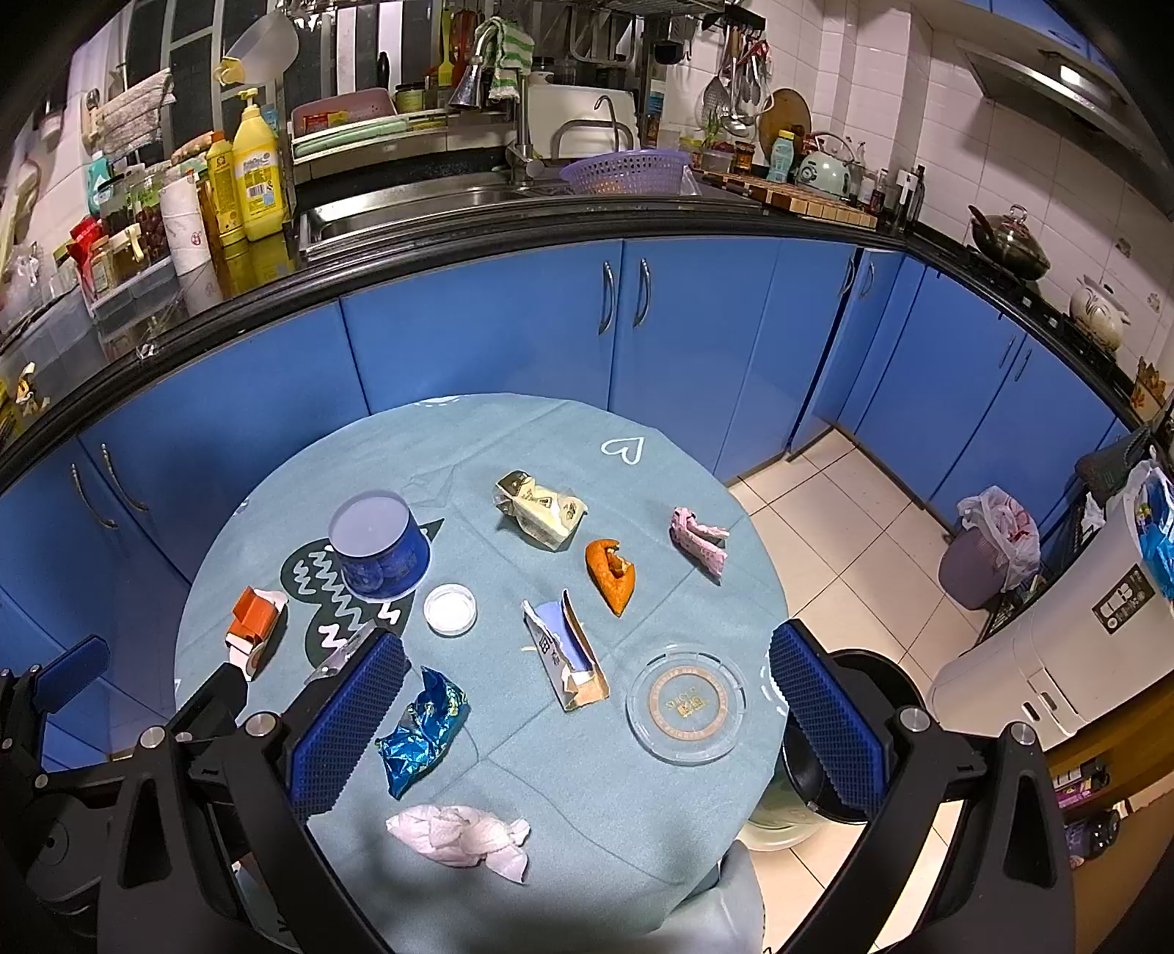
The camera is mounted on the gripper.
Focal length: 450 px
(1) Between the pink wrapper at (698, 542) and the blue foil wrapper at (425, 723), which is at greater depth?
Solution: The pink wrapper.
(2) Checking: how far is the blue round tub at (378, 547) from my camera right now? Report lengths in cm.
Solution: 31.1 cm.
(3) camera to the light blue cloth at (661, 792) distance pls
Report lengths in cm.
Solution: 24.8 cm.
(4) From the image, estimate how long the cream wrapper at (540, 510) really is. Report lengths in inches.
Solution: 3.0 in.
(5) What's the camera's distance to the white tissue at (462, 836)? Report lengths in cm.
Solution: 19.9 cm.
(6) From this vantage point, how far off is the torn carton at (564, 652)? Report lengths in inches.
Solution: 11.5 in.
